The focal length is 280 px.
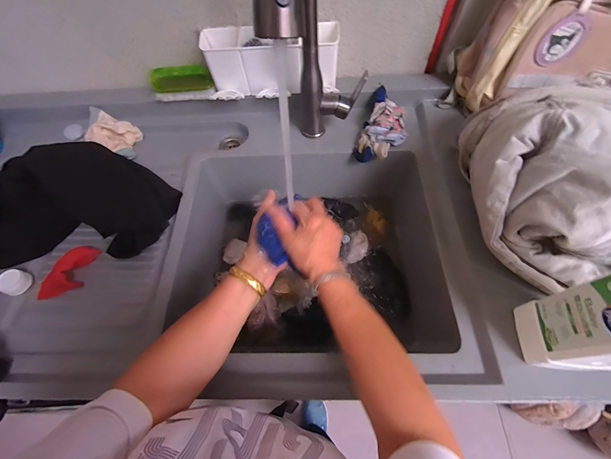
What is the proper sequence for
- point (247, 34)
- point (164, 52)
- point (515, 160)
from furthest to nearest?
1. point (164, 52)
2. point (247, 34)
3. point (515, 160)

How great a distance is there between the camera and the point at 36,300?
0.48m

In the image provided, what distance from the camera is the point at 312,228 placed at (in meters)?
0.39

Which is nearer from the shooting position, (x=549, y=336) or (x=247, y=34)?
(x=549, y=336)

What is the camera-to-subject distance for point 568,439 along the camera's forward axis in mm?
998

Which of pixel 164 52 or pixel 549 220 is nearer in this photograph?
pixel 549 220

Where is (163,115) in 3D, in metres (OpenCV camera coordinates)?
(-0.329, -0.265, 0.660)

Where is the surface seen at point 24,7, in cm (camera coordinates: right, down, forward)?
(-66.6, -52.6, 67.3)

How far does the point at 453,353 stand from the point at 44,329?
63.7 cm

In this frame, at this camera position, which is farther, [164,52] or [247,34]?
[164,52]

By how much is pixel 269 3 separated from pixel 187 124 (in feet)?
1.66

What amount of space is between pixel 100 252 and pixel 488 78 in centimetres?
78.8

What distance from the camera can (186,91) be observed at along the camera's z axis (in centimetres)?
60.4

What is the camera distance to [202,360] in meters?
0.35

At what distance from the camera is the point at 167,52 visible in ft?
2.05

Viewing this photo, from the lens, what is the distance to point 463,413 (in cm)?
115.3

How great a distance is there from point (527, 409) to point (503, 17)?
1232 millimetres

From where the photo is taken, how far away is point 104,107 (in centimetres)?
65.3

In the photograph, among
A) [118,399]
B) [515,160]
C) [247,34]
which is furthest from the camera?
[247,34]

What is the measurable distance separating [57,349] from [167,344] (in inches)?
10.33

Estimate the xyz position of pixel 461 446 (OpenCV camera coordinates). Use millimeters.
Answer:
(611, 846, 1111)

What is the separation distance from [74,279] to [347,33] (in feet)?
2.24

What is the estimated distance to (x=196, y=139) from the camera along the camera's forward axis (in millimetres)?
691
